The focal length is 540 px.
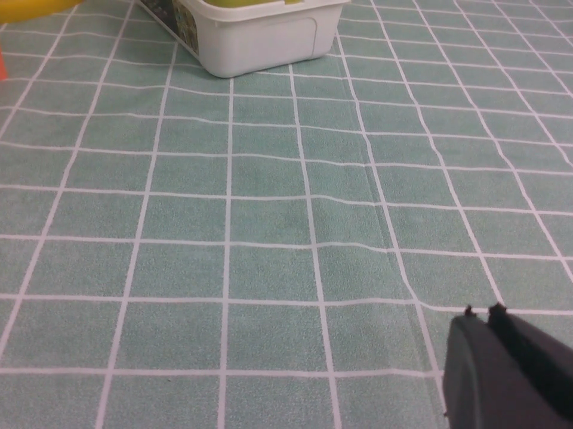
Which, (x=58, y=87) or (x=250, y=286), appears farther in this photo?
(x=58, y=87)

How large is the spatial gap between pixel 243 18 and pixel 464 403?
0.32 meters

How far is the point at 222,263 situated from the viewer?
0.28 m

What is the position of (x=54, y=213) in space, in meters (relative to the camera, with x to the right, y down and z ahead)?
(-0.125, 0.000, 0.287)

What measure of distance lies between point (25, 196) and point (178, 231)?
88 millimetres

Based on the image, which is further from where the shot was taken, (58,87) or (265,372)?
(58,87)

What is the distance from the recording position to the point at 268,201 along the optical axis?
0.31 meters

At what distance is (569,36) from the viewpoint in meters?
0.54

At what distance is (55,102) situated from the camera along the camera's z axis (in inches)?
14.15

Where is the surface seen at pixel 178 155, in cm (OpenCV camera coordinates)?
(-6.8, -3.7, 33.5)

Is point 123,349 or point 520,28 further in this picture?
point 520,28

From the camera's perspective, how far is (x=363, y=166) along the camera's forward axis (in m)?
0.35

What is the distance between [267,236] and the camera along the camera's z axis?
29.4cm

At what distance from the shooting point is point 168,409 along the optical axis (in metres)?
0.22

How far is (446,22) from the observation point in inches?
20.72

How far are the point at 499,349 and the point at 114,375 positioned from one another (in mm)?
168

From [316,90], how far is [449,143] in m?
0.10

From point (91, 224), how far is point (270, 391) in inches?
5.19

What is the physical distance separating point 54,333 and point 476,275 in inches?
8.29

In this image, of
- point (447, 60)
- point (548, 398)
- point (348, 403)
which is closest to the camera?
point (548, 398)

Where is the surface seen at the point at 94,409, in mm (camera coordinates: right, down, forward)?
(-76, 78, 212)

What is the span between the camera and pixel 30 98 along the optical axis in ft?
1.18

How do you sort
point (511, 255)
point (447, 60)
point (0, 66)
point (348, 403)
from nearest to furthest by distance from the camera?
1. point (348, 403)
2. point (511, 255)
3. point (0, 66)
4. point (447, 60)
